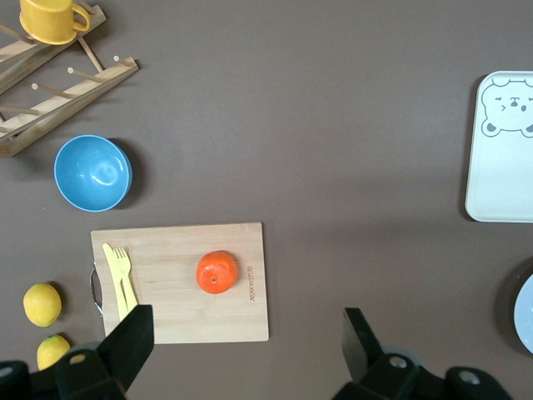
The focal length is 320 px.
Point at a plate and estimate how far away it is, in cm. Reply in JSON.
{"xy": [500, 170], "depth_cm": 58.5}
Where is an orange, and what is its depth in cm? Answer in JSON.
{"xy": [217, 271], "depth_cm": 56.0}
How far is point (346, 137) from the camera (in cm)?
59.0
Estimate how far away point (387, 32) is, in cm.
56.3
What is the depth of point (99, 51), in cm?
58.1
